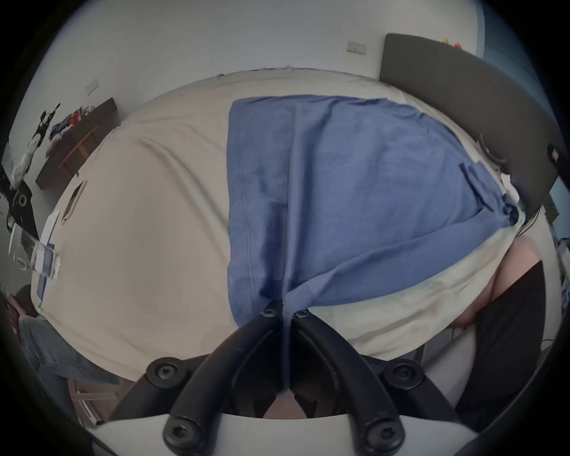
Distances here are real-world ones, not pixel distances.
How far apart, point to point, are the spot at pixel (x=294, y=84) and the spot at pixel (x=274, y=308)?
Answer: Around 27.5 in.
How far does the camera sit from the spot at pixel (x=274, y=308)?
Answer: Around 3.8 in.
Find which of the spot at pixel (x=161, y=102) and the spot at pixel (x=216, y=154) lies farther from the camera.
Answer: The spot at pixel (x=161, y=102).
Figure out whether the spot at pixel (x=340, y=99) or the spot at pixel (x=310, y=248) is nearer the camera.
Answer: The spot at pixel (x=310, y=248).
